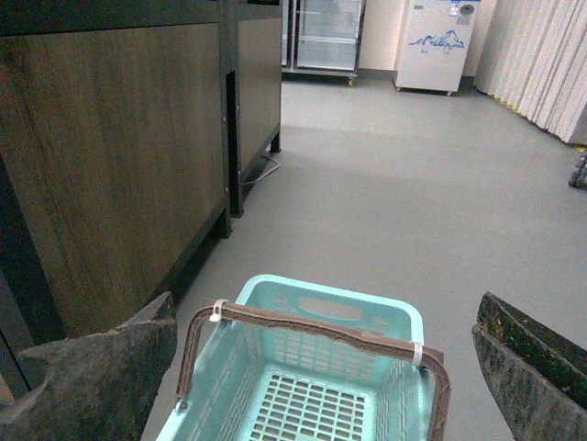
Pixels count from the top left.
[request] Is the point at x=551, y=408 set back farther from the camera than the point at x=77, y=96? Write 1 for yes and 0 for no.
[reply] 0
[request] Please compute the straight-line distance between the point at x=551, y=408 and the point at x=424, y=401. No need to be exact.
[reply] 16 inches
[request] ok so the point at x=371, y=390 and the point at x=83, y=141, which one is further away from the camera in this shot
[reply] the point at x=371, y=390
